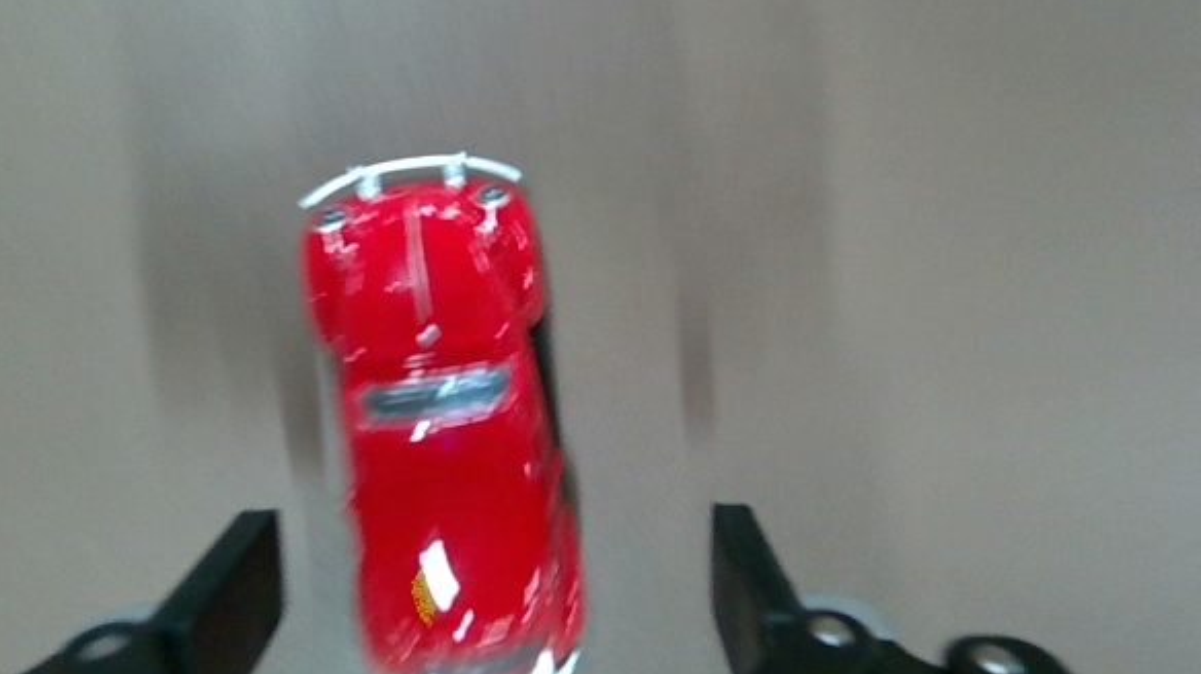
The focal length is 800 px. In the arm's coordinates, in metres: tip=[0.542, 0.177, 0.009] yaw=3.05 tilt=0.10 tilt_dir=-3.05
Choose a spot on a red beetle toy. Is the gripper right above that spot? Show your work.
Red beetle toy: pixel (443, 426)
Where the gripper would land: (499, 529)
Offset right in the image: about -0.010 m
Offset up in the image: about 0.026 m
Image right, in the arm's axes = (cos(yaw), sin(yaw)) = (cos(3.05), sin(3.05)) = (-0.996, 0.091)
Image up, in the arm's axes = (-sin(yaw), cos(yaw)) = (-0.091, -0.996)
Move = offset right * image right + offset up * image up = -0.010 * (-0.996, 0.091) + 0.026 * (-0.091, -0.996) = (0.008, -0.027) m
Goal = tip + move = (0.542, 0.177) + (0.008, -0.027) = (0.550, 0.150) m
Distance to move = sqrt(0.008^2 + (-0.027)^2) = 0.028 m
Lined up (within 0.02 m)? 0.028 >= 0.02, so no
